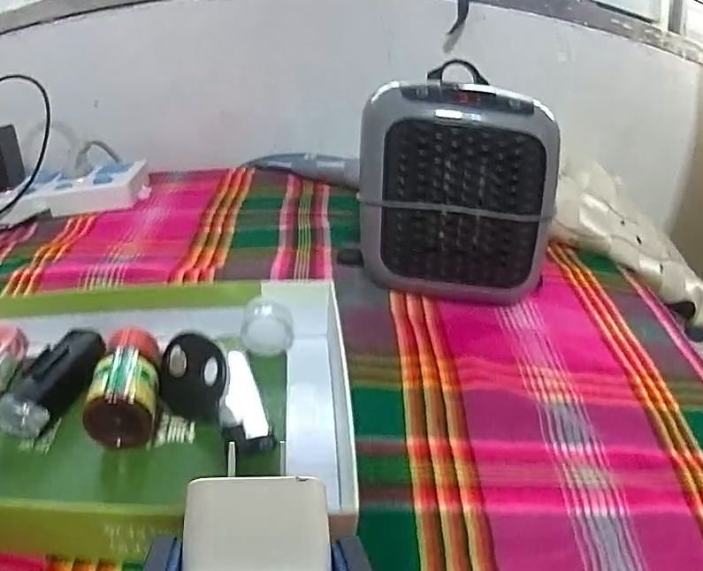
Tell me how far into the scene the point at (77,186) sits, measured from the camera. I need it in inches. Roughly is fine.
18

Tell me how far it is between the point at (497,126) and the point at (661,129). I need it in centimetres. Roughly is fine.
39

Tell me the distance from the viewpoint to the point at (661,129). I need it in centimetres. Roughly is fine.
54

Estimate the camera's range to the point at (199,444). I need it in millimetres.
225

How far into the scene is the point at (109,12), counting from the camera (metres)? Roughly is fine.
0.50

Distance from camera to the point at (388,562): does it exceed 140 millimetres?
Yes.

